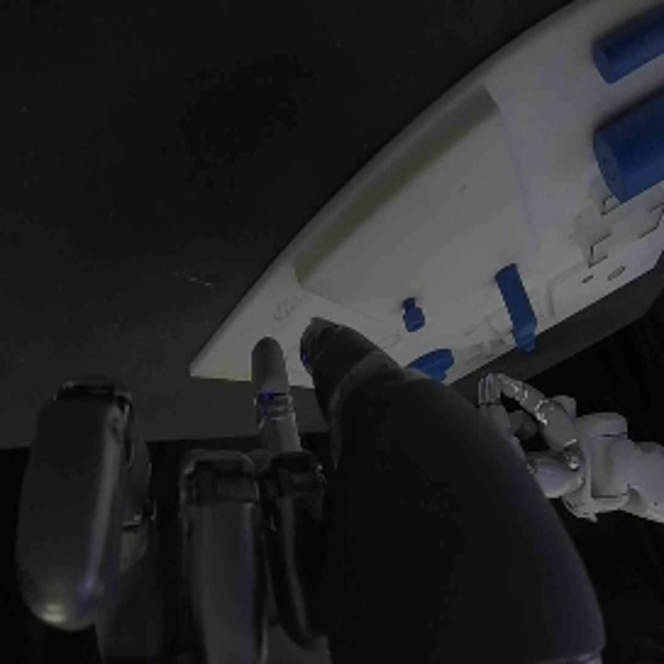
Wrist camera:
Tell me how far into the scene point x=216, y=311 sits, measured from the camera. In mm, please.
About 184 mm.
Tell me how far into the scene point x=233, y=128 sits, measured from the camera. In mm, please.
About 109 mm.
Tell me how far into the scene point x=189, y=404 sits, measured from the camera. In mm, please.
About 266 mm.
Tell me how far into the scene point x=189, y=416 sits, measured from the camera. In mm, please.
About 288 mm.
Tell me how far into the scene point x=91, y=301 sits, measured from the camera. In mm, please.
About 142 mm.
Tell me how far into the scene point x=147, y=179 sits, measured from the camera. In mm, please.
About 111 mm.
